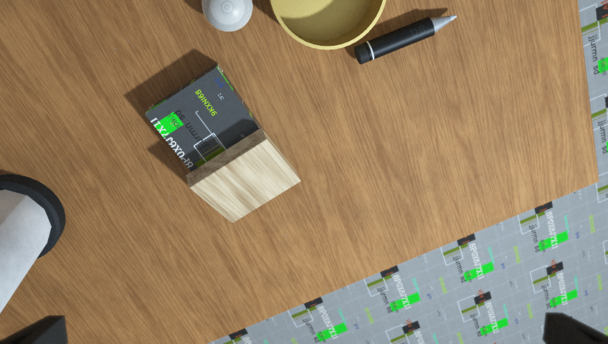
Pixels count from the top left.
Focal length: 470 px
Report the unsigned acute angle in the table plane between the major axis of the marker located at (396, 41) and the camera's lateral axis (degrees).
20
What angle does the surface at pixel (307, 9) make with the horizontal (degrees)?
0
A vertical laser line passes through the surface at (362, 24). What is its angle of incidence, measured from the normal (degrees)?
88
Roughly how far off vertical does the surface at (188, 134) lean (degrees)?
90
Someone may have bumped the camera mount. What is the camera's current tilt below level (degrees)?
65
